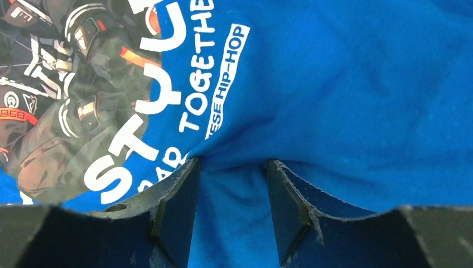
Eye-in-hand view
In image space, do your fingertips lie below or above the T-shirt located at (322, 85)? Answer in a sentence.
In the frame, the fingertips are below the T-shirt located at (322, 85).
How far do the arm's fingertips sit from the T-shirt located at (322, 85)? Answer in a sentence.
The T-shirt is located 7.0 centimeters from the end effector's fingertips.
